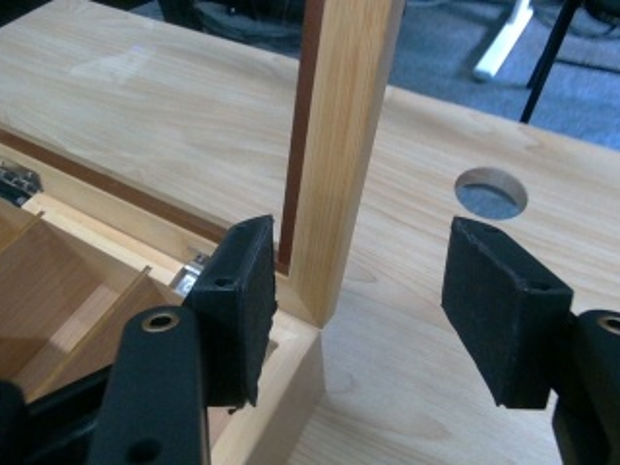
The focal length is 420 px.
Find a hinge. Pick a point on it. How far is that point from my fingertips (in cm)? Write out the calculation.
Where the fingertips would meet: at (352, 256), depth ≈ 11.2 cm
Hinge: at (10, 181), depth ≈ 22.0 cm
Ahead = object depth - fingertip depth = 22.0 - 11.2 = 10.8 cm
Right of the fingertips ≈ -17.1 cm
Down from the fingertips ≈ -3.3 cm
Total distance = sqrt(ahead^2 + right^2 + down^2) = sqrt(10.8^2 + (-17.1)^2 + (-3.3)^2) = 20.5 cm
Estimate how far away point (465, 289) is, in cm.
9.1
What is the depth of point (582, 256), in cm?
26.3
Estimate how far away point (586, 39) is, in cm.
150.9
